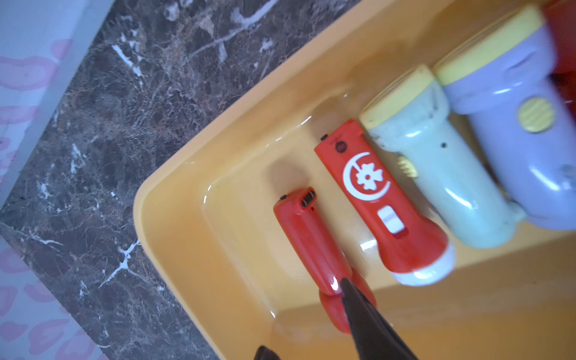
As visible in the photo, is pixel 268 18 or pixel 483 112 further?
pixel 268 18

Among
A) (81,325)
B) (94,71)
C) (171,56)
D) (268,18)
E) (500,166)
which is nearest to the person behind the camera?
(500,166)

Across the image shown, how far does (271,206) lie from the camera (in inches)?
8.11

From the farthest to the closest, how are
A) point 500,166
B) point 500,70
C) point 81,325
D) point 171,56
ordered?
point 81,325, point 171,56, point 500,166, point 500,70

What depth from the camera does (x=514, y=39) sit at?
0.319 feet

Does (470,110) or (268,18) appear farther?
(268,18)

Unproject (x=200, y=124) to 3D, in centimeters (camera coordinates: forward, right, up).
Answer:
(21.3, -9.5, 5.2)

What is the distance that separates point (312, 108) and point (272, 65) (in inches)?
2.09

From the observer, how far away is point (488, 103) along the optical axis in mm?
110

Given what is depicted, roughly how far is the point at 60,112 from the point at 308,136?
34.1 centimetres

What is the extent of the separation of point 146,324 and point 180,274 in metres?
0.18

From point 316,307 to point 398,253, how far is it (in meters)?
0.11

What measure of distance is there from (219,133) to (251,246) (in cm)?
13.0

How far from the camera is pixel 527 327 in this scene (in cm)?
15.5

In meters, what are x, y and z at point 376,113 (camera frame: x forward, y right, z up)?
(0.122, 0.052, 0.036)

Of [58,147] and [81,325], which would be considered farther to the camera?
[81,325]

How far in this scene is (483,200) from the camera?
124 millimetres

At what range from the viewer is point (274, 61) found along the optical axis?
0.599 ft

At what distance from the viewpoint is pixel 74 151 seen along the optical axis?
27.5cm

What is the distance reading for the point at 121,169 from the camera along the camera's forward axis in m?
0.26

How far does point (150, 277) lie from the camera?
278 millimetres

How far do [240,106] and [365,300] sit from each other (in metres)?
0.11

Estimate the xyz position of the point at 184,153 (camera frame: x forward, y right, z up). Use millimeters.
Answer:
(143, -75, 16)
